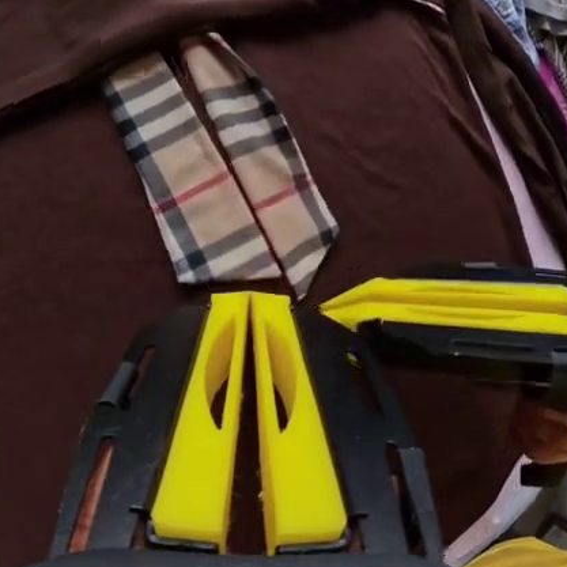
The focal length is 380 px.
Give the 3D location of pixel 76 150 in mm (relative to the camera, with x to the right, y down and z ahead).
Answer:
(-106, -71, 174)

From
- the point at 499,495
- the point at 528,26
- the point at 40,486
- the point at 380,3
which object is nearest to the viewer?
the point at 40,486

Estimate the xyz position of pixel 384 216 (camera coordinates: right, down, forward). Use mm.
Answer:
(69, -46, 257)

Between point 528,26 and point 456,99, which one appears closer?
point 456,99

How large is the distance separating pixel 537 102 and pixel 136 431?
0.51m

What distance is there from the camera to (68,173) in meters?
0.17

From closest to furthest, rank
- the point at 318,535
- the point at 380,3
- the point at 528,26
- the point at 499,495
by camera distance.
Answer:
the point at 318,535 → the point at 380,3 → the point at 499,495 → the point at 528,26

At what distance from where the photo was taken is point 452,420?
28.4 centimetres

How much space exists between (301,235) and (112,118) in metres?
0.12

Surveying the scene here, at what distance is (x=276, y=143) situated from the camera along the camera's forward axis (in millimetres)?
210

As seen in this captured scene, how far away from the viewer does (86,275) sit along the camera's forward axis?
0.18m

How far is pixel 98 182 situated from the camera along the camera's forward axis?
7.05 inches

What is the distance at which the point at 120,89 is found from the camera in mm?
179

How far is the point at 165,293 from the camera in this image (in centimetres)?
19.2

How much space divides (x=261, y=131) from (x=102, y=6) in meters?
0.12

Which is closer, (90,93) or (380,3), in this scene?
(90,93)

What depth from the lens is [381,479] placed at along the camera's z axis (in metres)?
0.07

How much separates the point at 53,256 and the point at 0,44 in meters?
0.13

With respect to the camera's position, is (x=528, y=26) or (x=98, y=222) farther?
(x=528, y=26)

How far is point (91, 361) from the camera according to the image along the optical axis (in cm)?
17.5

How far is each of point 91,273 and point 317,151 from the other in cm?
15.4

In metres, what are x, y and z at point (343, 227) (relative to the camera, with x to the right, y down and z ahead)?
(0.038, -0.035, 0.241)

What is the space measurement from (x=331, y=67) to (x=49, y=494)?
319mm
